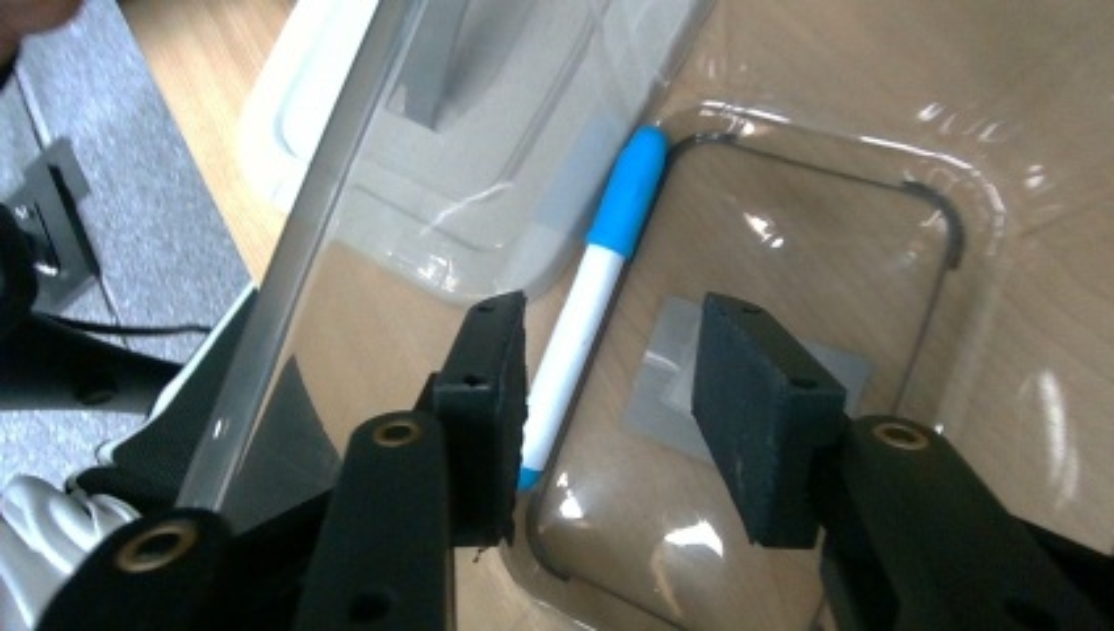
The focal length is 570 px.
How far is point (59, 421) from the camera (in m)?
1.125
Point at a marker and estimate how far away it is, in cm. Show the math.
Position in the image: (639, 164)
Endpoints: (520, 486), (653, 130)
Size in the image = sqrt((653 - 520)^2 + (486 - 130)^2) = 380 px
Real size: about 13.6 cm
Depth = focal length * real size / size in the image = 570 * 13.6 / 380 = 20.4 cm
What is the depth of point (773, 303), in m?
0.200
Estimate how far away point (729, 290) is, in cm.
20.4
